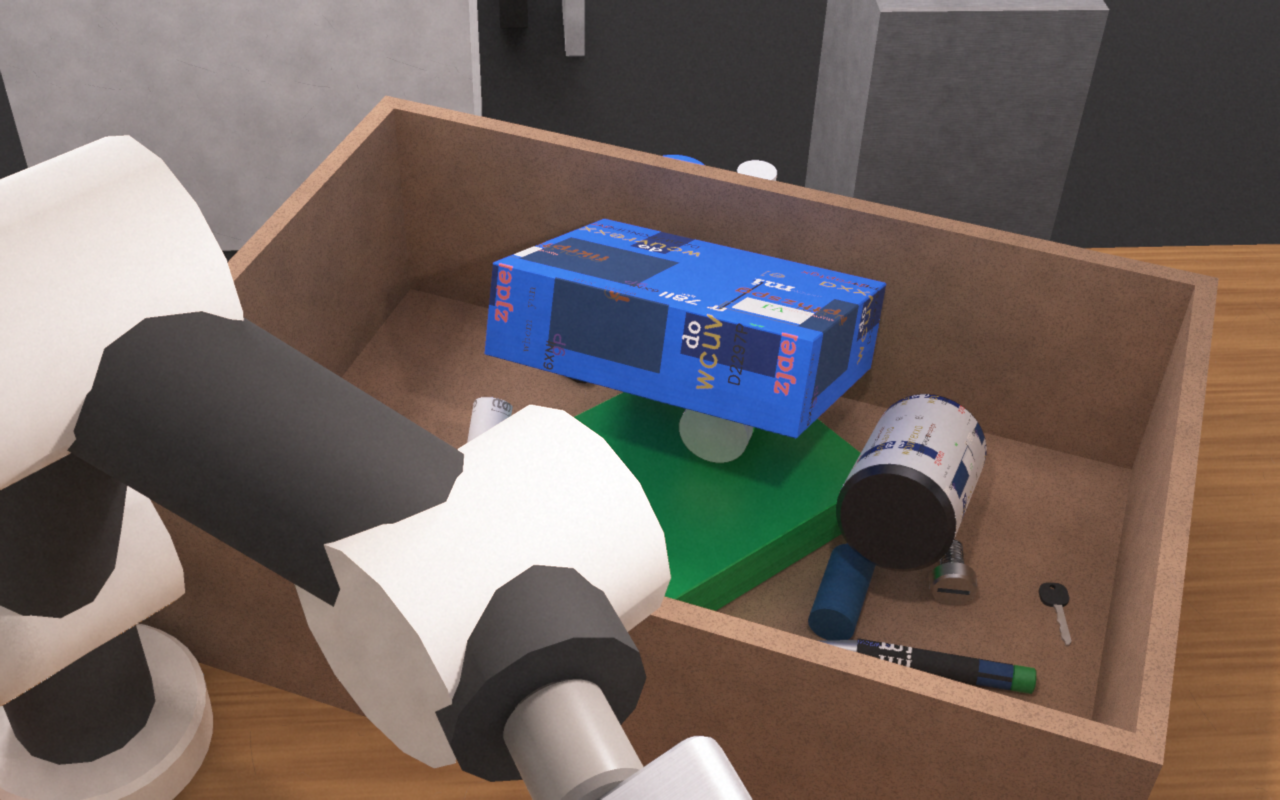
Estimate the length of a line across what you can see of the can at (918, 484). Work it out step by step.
Real size ~ 7.0 cm
Edge pixels: (860, 455), (965, 508)
Size in the image = sqrt((965 - 860)**2 + (508 - 455)**2) = 118 px
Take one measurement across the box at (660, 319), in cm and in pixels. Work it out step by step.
Real size ~ 25.7 cm
Edge pixels: (491, 281), (870, 367)
Size in the image = sqrt((870 - 491)**2 + (367 - 281)**2) = 389 px
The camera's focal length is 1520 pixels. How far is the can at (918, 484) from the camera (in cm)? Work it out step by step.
Distance from the camera = focal length * real size / size in the image = 1520 * 7.0 / 118 = 90.2 cm
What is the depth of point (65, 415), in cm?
54.2
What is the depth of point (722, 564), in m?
0.955
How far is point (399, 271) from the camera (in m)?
1.193
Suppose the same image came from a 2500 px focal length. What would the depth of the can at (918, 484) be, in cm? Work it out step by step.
Distance from the camera = focal length * real size / size in the image = 2500 * 7.0 / 118 = 148.3 cm
